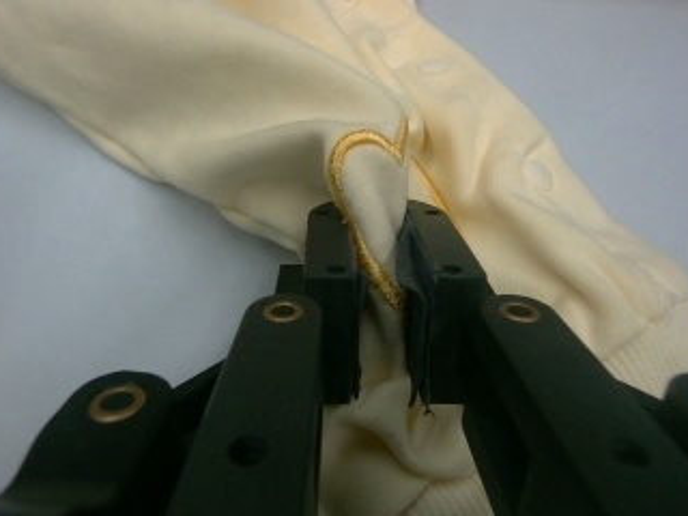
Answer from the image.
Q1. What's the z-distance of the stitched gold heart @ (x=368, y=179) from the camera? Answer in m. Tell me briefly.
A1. The stitched gold heart @ (x=368, y=179) sits 0.102 metres from the camera.

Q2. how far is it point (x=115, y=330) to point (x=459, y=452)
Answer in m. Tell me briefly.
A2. A string stretched from point (x=115, y=330) to point (x=459, y=452) would measure 0.086 metres.

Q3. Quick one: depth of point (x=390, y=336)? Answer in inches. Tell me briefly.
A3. The camera sees point (x=390, y=336) at a depth of 3.8 inches.

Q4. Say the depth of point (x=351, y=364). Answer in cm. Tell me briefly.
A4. Relative to the camera, point (x=351, y=364) sits at a depth of 8.4 centimetres.

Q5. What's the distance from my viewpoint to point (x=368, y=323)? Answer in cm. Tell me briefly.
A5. Point (x=368, y=323) is at a depth of 9.7 centimetres.

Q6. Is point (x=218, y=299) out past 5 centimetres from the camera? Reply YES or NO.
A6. YES

